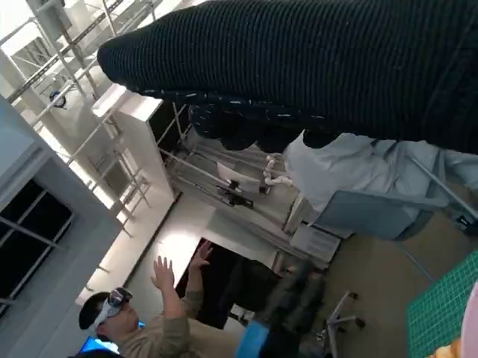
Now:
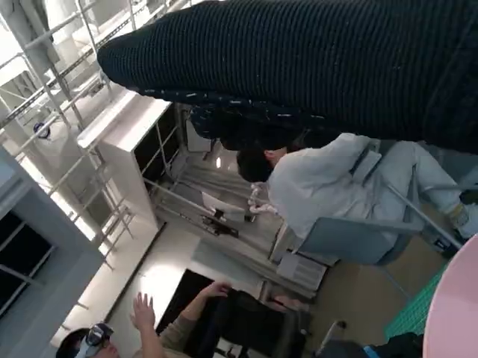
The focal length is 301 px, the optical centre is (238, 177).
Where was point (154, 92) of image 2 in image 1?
on the gripper
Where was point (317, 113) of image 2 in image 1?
on the gripper
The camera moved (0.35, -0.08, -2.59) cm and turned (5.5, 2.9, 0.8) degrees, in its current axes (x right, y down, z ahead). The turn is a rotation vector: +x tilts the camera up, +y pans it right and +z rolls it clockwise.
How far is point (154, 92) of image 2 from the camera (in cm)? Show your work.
Same point in image 1: it moves with the camera, so can't triangulate
Depth by eye ≈ 8.5 cm
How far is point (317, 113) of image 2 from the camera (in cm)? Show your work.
Same point in image 1: it moves with the camera, so can't triangulate
Depth by eye ≈ 7.0 cm
